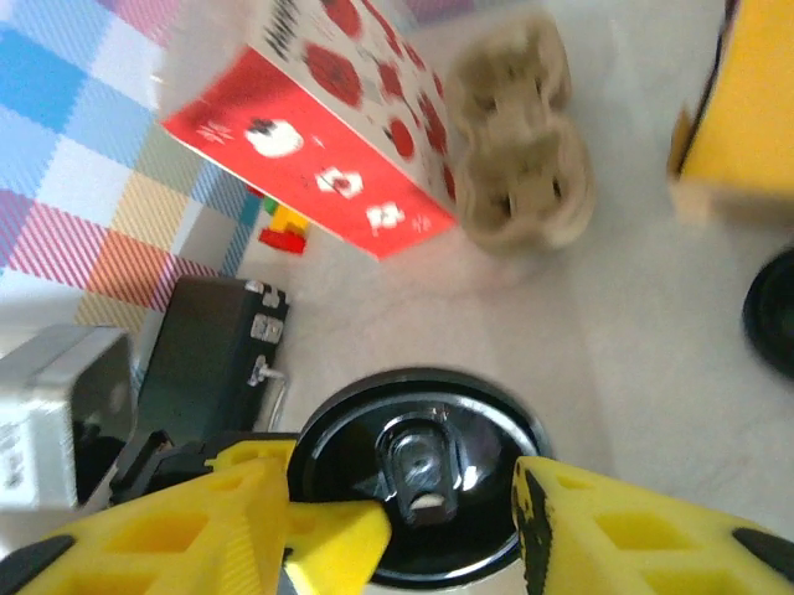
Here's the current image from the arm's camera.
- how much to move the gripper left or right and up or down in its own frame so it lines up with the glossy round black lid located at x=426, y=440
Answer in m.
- 0.009 metres right and 0.036 metres down
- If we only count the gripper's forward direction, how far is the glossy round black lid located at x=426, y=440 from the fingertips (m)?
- Approx. 0.051 metres
